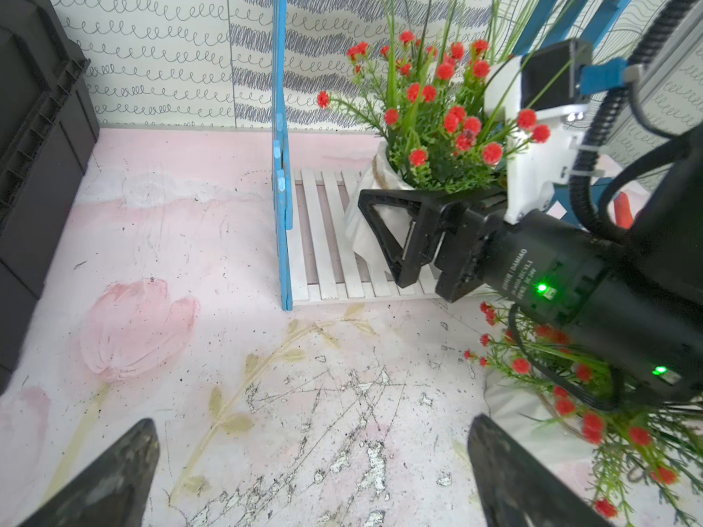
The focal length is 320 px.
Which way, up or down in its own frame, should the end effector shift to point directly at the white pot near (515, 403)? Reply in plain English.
To aim directly at the white pot near (515, 403), the end effector must shift, in its own frame, down.
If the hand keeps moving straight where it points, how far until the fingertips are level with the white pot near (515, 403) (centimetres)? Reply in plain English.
Moving straight along its axis, the tool tip reaches the level of the white pot near (515, 403) after 13.7 cm.
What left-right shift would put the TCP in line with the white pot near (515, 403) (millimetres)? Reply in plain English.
The side-to-side move that centers the gripper on the white pot near (515, 403) is 183 mm right.
